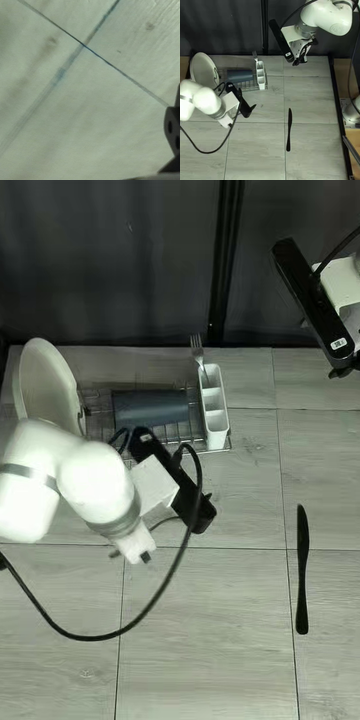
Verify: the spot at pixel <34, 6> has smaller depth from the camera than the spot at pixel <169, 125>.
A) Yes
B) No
B)
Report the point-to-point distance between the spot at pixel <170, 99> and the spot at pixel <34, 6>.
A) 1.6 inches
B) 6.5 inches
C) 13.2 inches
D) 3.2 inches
B)
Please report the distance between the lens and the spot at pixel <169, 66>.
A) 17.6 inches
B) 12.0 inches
B)
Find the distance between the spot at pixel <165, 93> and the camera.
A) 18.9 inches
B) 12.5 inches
B)
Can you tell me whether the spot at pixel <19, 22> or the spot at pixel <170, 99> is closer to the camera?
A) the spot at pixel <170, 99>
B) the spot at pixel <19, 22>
B)
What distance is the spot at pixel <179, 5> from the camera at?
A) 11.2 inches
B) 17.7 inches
A)
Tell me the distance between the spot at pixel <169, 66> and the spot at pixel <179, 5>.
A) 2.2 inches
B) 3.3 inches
A)
